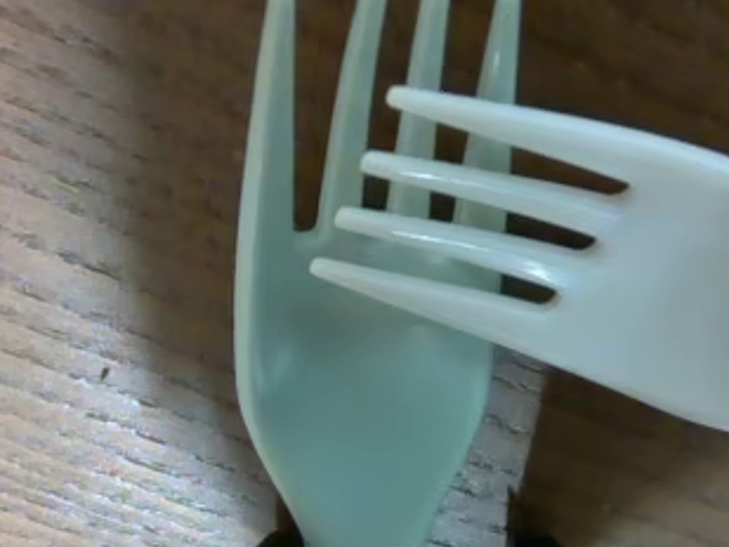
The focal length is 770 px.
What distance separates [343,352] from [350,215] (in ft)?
0.049

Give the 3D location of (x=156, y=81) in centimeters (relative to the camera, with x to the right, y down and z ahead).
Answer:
(-1.9, -1.7, 7.1)

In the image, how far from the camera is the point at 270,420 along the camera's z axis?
7.9 cm

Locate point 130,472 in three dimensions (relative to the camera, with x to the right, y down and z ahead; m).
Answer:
(-0.028, 0.024, 0.091)

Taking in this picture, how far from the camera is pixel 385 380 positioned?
7.7cm

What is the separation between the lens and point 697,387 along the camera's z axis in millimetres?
72

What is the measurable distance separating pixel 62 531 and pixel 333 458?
40 millimetres

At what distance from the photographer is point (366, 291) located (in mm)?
69

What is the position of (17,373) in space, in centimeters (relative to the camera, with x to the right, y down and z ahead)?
(-3.9, 1.1, 8.7)

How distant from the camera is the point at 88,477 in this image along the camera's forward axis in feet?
0.303

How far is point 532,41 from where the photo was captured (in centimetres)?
6.7

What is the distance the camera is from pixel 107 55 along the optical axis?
0.233 feet

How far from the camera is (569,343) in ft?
0.229

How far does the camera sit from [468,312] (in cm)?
6.8

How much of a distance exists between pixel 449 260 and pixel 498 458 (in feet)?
0.095

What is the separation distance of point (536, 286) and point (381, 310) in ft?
0.049

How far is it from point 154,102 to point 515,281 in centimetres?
3.7

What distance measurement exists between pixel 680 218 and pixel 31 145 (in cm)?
6.1
